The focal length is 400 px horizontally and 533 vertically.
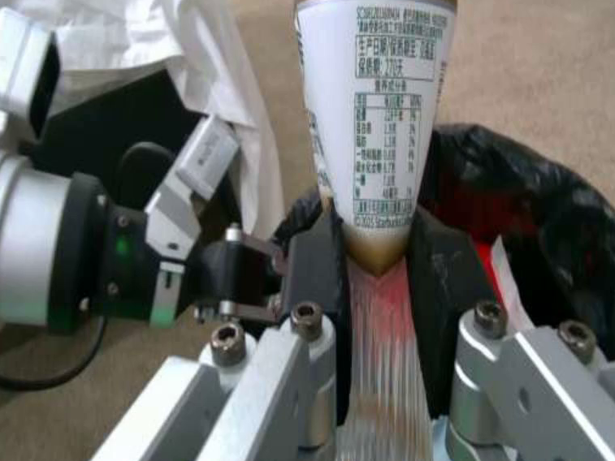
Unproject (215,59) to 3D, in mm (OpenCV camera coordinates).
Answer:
(-138, -196, 618)

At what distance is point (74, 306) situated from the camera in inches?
8.23

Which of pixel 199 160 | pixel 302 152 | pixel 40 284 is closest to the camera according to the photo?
pixel 40 284

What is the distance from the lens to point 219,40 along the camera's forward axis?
62.8cm

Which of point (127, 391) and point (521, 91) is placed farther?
point (521, 91)

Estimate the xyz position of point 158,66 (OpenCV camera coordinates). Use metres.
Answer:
(-0.219, -0.182, 0.606)

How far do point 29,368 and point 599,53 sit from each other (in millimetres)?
1448

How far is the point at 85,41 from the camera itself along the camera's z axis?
0.561 meters

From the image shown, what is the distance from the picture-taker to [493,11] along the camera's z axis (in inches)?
54.06

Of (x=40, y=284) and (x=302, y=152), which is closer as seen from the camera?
(x=40, y=284)

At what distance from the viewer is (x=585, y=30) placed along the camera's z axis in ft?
3.658

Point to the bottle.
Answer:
(377, 86)

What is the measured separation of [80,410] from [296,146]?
666mm

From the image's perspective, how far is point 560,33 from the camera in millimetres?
1138

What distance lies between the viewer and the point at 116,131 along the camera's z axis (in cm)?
64.4

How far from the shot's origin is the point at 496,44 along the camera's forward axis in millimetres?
1200

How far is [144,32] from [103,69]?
0.223ft

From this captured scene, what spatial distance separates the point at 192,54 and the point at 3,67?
1.357 ft
